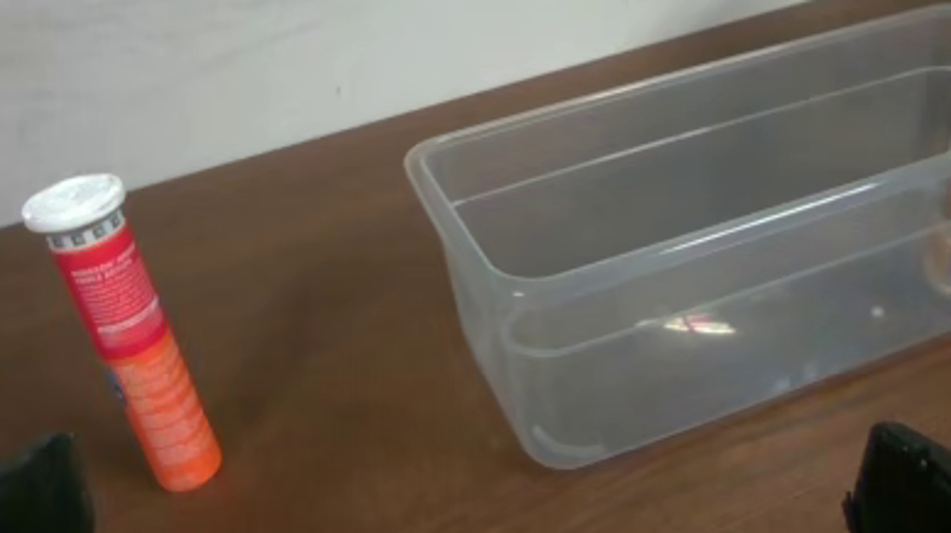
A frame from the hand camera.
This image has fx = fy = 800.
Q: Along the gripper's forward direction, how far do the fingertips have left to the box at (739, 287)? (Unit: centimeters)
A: 17.7
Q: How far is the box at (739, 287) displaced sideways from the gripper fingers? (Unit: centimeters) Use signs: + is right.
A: 9.6
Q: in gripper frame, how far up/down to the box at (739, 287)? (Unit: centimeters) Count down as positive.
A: 8.9
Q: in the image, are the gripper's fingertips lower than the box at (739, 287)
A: yes
